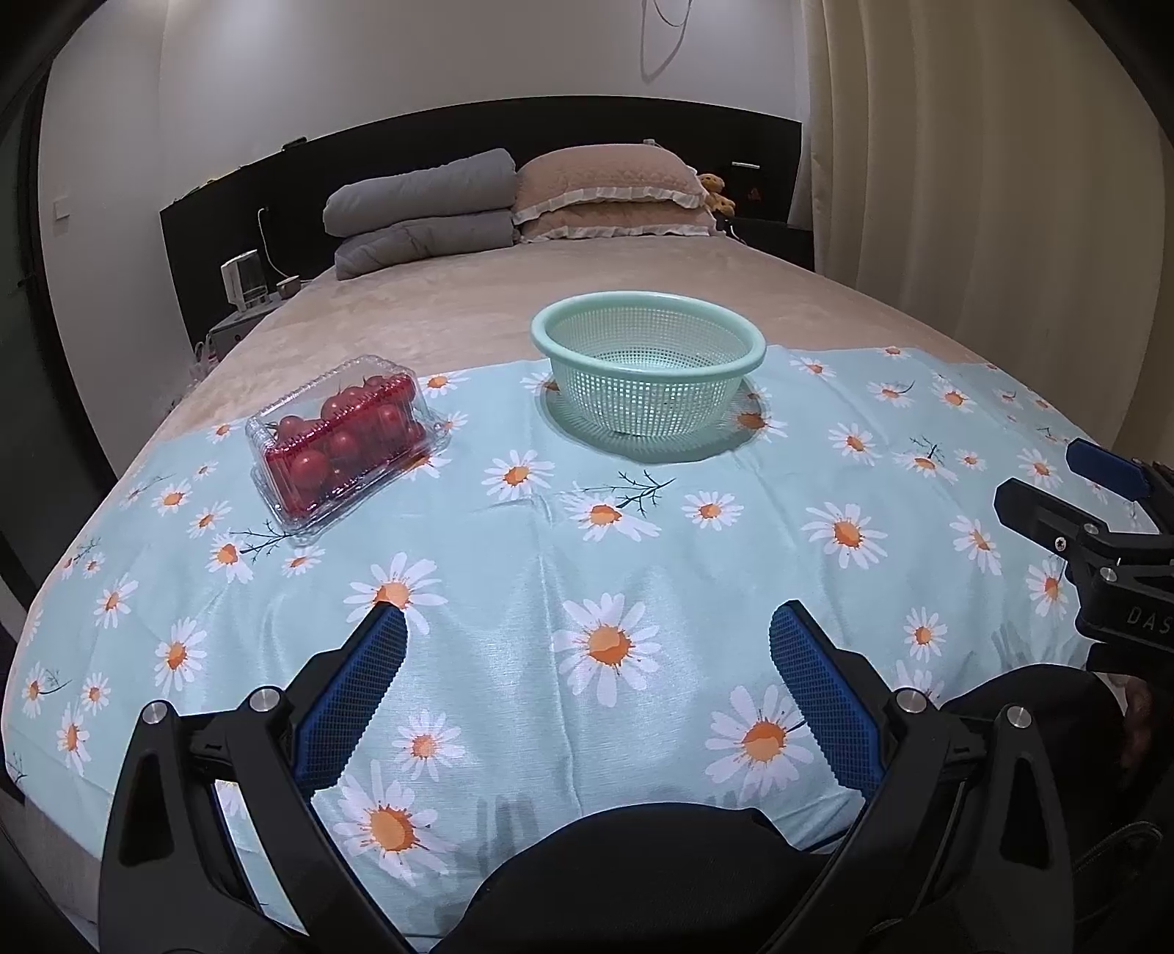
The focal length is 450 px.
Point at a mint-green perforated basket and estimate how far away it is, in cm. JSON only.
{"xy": [625, 382], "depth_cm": 32.5}
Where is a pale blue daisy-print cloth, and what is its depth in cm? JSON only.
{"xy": [588, 601], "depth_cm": 24.7}
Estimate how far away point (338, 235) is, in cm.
117.5
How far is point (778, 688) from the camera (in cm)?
20.0
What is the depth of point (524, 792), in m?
0.17
